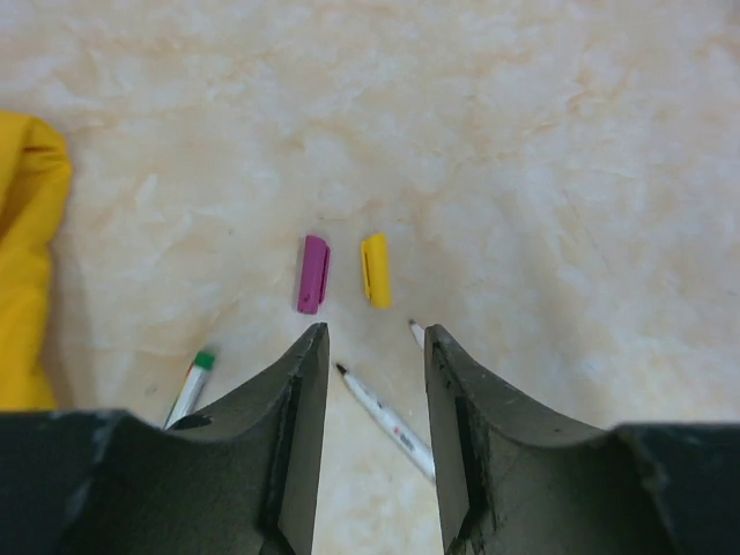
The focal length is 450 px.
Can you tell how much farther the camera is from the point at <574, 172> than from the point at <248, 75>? The point at <574, 172> sits 4.8 cm further back.
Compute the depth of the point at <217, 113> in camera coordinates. It's roughly 25.5 cm from the lens.
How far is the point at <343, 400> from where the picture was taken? 24.5 cm.
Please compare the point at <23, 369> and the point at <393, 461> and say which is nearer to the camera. Looks like the point at <23, 369>.
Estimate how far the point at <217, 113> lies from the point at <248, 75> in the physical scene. Best guess: 3.1 cm.
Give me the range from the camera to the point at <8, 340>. Looks like 18.8 cm.
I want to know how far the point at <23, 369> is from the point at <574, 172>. 32.9 cm
